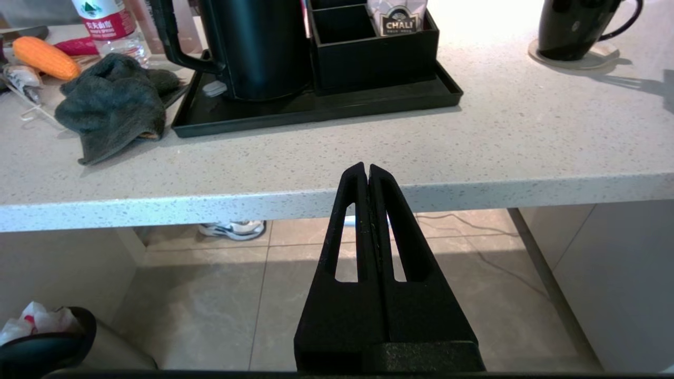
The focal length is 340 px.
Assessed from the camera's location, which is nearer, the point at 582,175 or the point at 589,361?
the point at 582,175

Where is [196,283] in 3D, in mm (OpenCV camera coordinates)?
(-548, 351, 1318)

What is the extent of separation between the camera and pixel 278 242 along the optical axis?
4.683 ft

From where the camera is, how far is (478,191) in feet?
1.102

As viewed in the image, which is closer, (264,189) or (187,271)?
(264,189)

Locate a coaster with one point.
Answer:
[595, 58]

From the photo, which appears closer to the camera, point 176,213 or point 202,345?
point 176,213

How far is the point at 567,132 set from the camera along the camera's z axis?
37.7cm

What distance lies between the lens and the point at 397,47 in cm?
44.9

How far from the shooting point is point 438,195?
33.9 cm

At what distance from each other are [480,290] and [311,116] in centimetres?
103.4

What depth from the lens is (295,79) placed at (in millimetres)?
466

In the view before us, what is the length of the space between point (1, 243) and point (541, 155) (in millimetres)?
1123

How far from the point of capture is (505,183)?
0.331 metres

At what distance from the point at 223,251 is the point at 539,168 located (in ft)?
4.277

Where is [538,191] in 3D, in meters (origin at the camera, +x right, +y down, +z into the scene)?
(0.200, -0.001, 0.338)

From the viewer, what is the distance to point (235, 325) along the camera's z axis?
3.901 ft

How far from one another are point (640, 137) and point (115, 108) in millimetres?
614
